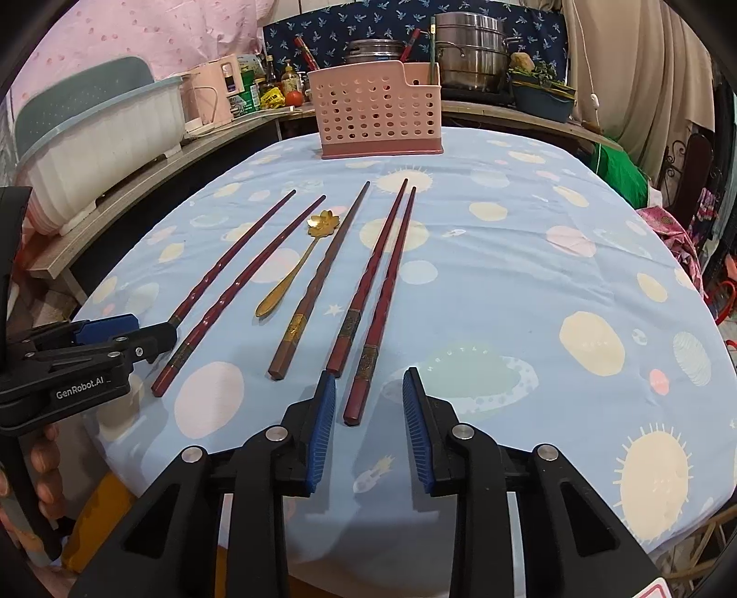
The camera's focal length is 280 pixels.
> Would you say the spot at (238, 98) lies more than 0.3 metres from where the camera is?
Yep.
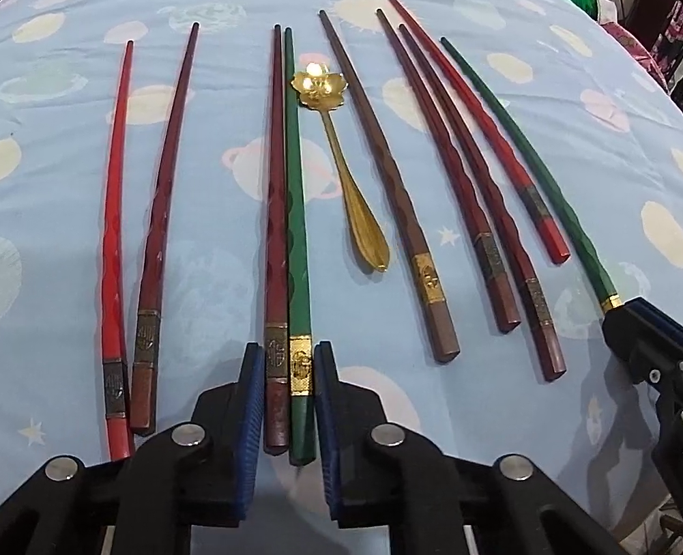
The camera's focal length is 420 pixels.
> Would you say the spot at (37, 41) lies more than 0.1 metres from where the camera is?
Yep.
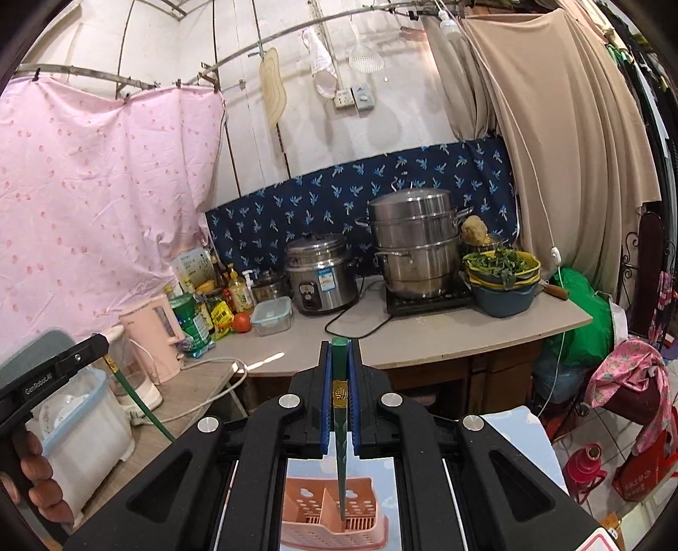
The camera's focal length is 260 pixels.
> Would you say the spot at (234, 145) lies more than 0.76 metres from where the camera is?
Yep.
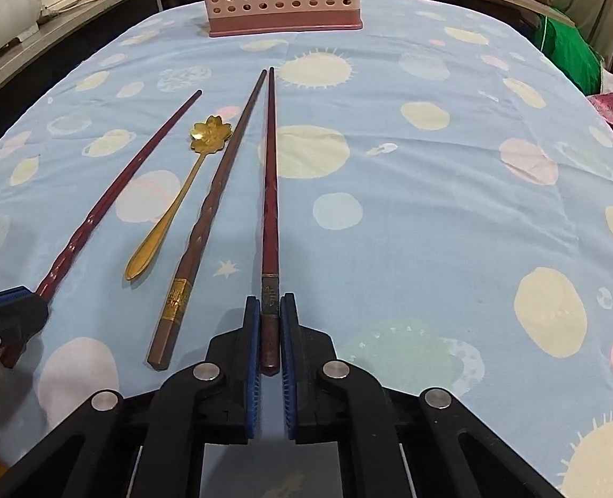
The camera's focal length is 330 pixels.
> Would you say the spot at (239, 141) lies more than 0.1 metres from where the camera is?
Yep.
